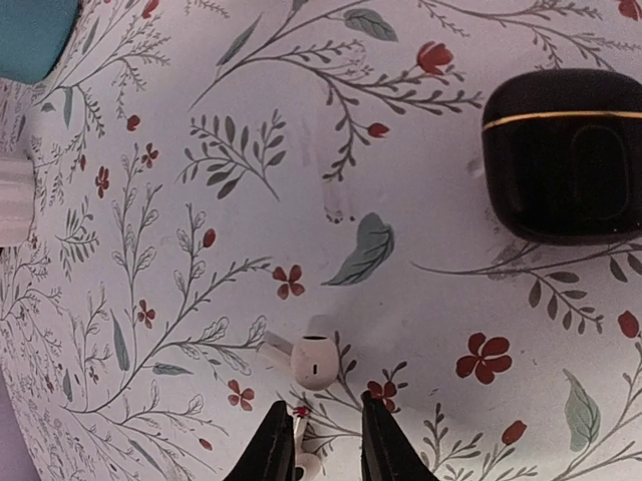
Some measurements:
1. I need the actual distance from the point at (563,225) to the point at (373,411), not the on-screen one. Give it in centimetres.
6.7 centimetres
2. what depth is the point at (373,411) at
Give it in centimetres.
8.3 centimetres
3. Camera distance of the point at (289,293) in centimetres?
11.5 centimetres
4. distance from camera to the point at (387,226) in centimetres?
10.1 centimetres
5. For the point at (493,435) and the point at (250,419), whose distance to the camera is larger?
the point at (250,419)
